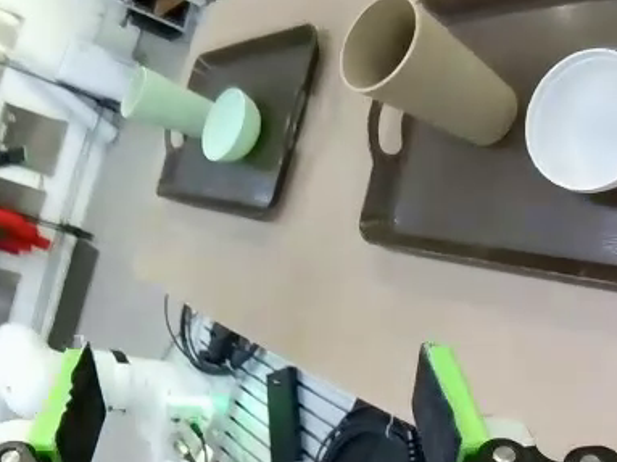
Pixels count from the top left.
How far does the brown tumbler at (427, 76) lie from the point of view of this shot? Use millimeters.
436 millimeters.
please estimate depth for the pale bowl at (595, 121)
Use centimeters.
44.9 centimeters.
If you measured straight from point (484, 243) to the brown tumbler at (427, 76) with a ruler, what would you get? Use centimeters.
17.1 centimeters.
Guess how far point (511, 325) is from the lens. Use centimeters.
48.4 centimeters.
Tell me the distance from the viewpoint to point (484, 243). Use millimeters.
523 millimeters.
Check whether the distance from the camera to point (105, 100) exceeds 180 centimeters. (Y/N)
Y.
